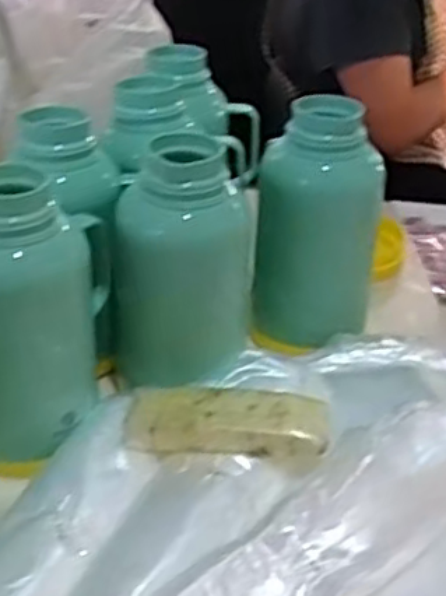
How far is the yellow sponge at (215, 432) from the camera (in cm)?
71.4
